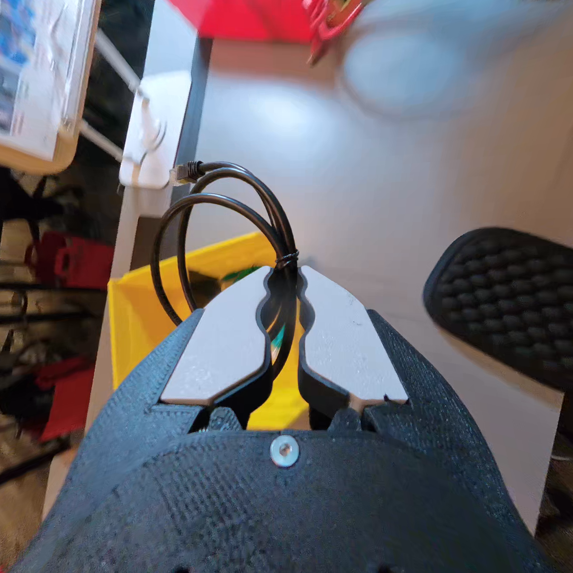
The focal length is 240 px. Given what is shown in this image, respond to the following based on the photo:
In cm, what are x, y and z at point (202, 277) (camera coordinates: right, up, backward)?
(-13.7, 1.5, -38.9)

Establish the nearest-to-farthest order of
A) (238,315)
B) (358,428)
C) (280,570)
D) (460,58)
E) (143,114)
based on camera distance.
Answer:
1. (280,570)
2. (358,428)
3. (238,315)
4. (460,58)
5. (143,114)

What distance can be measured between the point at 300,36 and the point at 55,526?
21.26 inches

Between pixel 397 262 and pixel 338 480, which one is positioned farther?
pixel 397 262

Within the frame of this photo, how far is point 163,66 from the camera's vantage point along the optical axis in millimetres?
506

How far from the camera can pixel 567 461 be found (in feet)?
2.38

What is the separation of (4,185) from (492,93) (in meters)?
1.82

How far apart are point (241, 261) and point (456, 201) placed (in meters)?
0.28

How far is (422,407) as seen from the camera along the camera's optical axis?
0.203 ft

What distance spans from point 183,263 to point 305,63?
1.293 ft

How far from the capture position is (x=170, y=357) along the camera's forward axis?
0.245 ft

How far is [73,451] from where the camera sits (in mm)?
513

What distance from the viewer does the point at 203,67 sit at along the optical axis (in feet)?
1.51

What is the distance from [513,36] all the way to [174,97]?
0.54 metres

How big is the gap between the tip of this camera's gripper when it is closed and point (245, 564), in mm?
119

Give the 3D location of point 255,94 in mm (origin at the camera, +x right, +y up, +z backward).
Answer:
(-53, 328, -409)

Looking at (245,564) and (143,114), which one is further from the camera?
(143,114)

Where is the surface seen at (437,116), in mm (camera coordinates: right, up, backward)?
(186, 210, -298)

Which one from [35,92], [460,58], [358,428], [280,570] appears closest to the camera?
[280,570]

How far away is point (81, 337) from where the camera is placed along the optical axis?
5.994ft

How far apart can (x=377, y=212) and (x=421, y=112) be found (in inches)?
5.22

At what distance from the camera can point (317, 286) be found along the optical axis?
10.8cm

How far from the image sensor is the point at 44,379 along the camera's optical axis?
149.2 centimetres

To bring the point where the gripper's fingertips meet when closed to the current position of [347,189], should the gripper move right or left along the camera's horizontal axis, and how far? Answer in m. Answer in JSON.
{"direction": "right", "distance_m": 0.087}

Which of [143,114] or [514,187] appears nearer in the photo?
[514,187]

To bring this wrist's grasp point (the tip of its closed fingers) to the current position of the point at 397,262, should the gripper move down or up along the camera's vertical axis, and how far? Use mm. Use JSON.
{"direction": "up", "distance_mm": 22}

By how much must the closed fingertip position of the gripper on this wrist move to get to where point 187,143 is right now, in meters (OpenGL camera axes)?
(-0.192, 0.270, -0.325)
